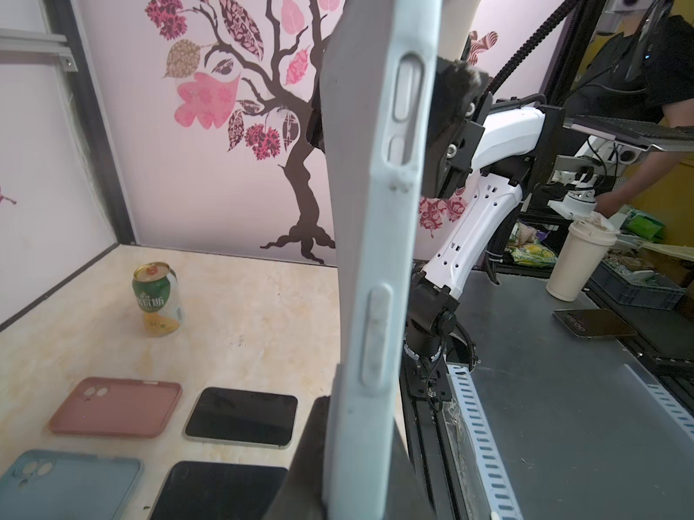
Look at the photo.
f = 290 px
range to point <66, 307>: 57 cm.
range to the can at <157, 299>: 50 cm.
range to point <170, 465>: 38 cm.
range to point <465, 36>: 16 cm.
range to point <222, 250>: 86 cm.
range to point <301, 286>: 70 cm.
